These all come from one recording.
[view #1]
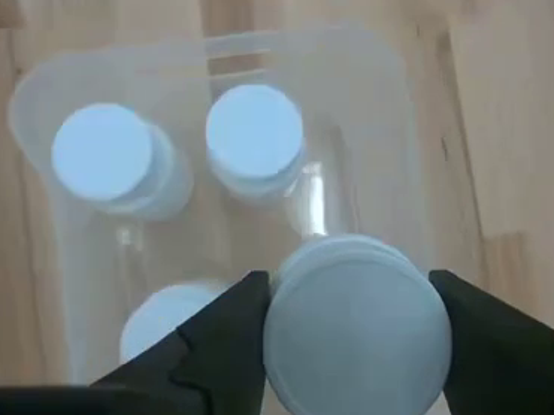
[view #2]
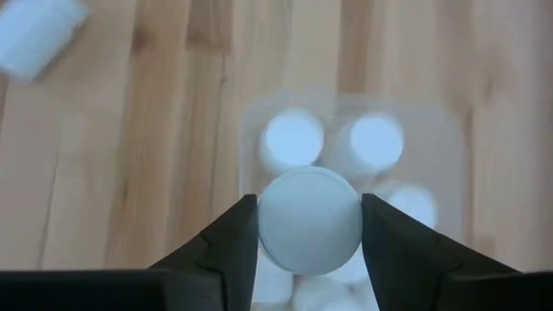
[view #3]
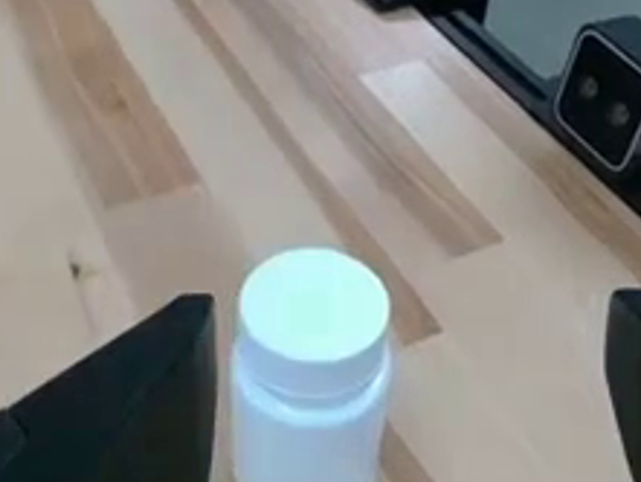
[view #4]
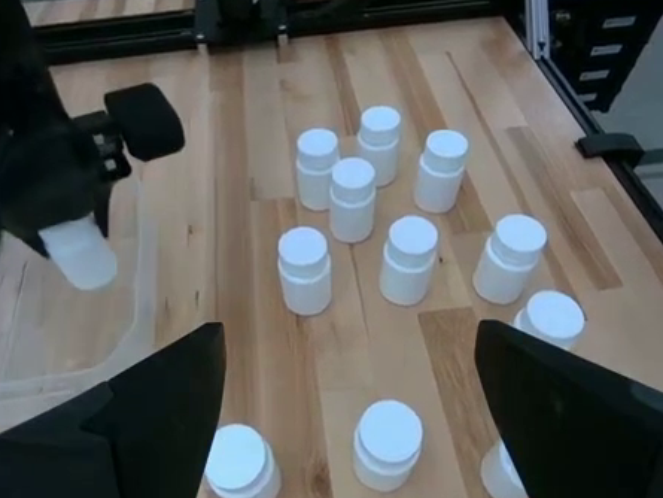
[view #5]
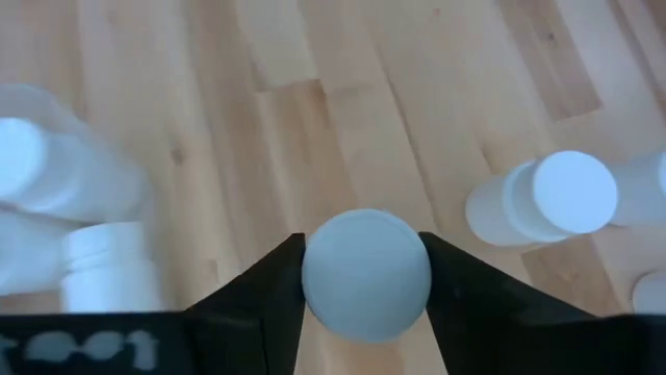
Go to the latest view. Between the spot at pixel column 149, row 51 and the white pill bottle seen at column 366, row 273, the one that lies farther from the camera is the spot at pixel column 149, row 51.
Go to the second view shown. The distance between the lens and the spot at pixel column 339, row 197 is 4 in.
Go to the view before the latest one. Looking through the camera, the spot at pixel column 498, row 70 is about 24 in away.
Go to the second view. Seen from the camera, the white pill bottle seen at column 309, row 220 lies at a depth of 4 in.
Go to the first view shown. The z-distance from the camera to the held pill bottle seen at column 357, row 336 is 3 in.
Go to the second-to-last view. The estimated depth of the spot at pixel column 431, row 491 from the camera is 12 in.
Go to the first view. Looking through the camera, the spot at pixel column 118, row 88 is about 10 in away.
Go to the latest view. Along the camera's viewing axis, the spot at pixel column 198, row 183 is 8 in out.
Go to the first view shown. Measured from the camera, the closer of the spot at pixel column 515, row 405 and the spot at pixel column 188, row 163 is the spot at pixel column 515, row 405.
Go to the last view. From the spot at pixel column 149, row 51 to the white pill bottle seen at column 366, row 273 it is 9 in.
